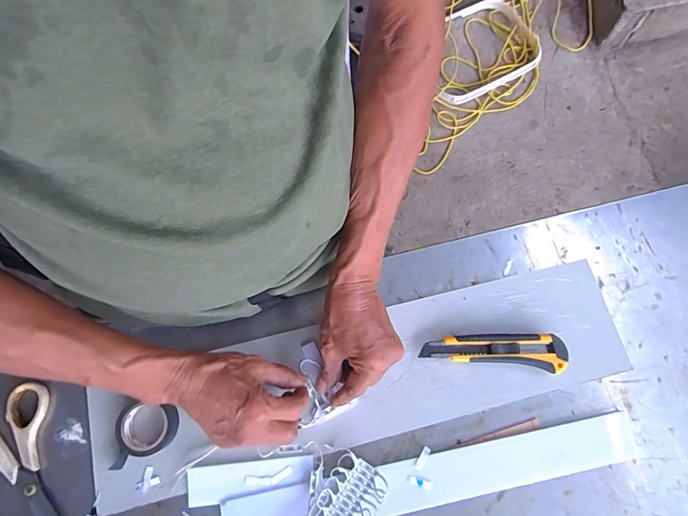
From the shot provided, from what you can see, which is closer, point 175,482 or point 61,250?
point 61,250

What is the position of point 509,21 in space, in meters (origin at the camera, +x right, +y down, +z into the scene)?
(0.612, -0.875, 1.480)

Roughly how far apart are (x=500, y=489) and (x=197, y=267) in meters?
0.395

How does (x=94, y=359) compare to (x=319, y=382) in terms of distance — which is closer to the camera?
(x=94, y=359)

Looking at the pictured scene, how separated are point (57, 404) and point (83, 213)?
32.6 centimetres

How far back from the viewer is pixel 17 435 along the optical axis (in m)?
0.429

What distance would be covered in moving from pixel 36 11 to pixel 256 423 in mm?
316

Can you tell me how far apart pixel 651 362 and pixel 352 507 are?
385 millimetres

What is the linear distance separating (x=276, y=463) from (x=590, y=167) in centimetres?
143.9

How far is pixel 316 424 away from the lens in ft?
1.436

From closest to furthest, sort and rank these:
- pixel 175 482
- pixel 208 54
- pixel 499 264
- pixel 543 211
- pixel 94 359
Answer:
pixel 208 54 < pixel 94 359 < pixel 175 482 < pixel 499 264 < pixel 543 211

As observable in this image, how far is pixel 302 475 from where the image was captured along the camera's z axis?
0.424 meters

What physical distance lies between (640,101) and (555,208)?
0.583 meters

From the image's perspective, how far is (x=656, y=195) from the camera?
1.758 ft

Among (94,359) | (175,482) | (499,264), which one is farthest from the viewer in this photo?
(499,264)

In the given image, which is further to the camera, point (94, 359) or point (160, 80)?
point (94, 359)

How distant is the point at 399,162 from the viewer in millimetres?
368

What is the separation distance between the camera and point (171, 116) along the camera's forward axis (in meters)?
0.218

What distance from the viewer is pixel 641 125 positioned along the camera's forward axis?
141.2cm

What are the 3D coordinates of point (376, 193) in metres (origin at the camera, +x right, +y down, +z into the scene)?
(0.030, -0.059, 0.370)

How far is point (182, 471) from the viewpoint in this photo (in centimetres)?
42.4

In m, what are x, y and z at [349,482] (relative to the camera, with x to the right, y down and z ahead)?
(0.006, 0.237, 0.422)

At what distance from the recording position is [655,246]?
504 mm
